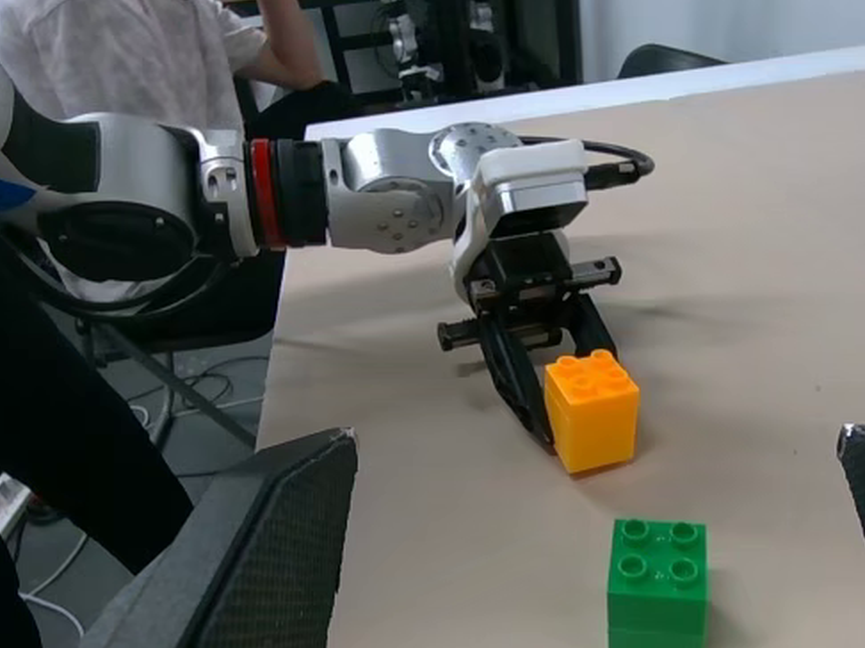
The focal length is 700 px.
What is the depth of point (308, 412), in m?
0.362
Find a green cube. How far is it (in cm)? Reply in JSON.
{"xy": [657, 590], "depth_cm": 21.6}
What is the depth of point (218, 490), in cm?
7.4
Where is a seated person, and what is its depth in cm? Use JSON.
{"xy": [132, 38], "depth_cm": 86.1}
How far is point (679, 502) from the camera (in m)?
0.281
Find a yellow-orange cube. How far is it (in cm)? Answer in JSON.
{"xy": [593, 410], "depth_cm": 28.6}
